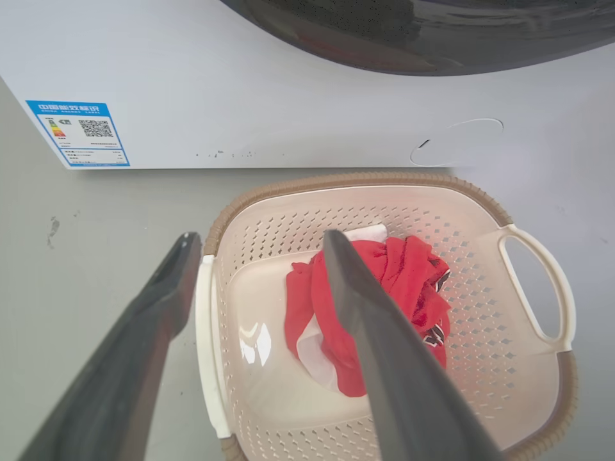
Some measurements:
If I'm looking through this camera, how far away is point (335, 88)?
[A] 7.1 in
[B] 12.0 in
B
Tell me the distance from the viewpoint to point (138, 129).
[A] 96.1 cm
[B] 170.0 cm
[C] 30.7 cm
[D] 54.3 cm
C
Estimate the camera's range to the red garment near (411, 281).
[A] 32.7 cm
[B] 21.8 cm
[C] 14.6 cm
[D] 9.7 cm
A
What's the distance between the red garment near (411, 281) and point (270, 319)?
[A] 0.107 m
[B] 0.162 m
B
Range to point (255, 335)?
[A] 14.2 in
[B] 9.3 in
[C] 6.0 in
A
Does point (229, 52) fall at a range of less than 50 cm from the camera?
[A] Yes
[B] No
A
